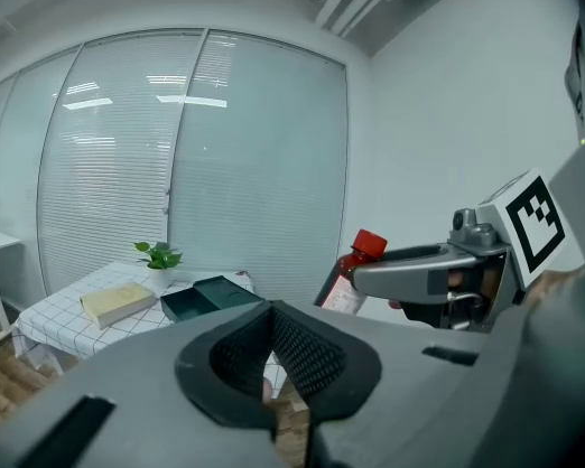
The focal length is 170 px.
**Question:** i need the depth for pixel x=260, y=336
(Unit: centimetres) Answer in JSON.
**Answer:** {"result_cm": 9.0}

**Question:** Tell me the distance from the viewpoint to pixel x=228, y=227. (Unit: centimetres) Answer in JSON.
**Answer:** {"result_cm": 90.5}

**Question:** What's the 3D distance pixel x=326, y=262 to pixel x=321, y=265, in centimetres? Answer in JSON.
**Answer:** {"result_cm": 4.7}

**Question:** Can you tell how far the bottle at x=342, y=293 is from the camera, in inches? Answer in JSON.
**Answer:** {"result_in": 6.3}

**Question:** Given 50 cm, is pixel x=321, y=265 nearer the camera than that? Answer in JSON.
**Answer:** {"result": false}

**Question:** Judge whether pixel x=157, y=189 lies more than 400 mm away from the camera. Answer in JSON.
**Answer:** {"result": true}

